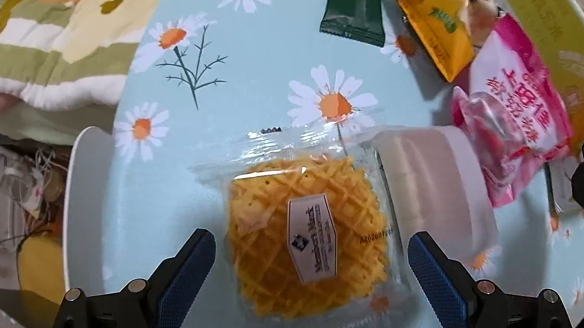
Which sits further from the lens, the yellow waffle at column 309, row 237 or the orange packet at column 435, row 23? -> The orange packet.
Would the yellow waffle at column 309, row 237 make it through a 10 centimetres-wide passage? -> Yep.
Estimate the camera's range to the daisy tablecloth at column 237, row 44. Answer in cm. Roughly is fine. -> 17 centimetres.
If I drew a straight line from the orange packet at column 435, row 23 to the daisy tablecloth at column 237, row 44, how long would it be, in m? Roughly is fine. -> 0.15 metres.
